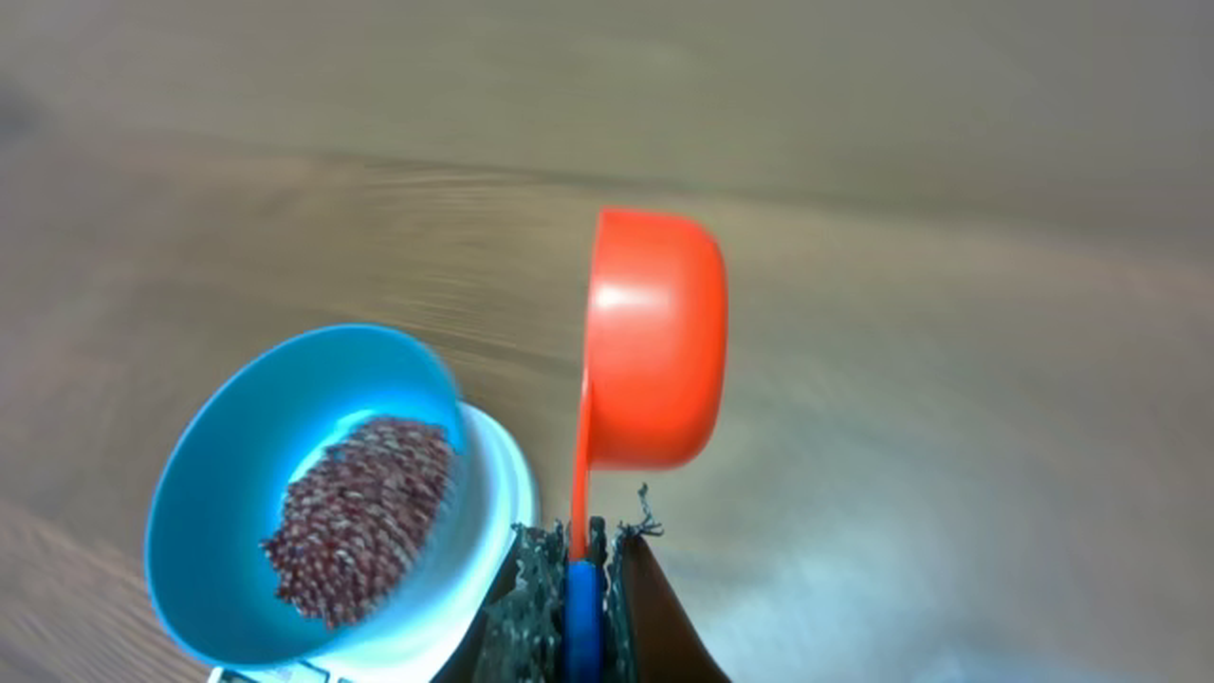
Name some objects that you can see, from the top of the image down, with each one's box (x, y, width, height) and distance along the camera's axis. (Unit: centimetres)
blue bowl: [144, 324, 325, 346], 33.5 cm
white plate: [241, 404, 298, 279], 31.3 cm
brown beans: [262, 417, 193, 211], 33.8 cm

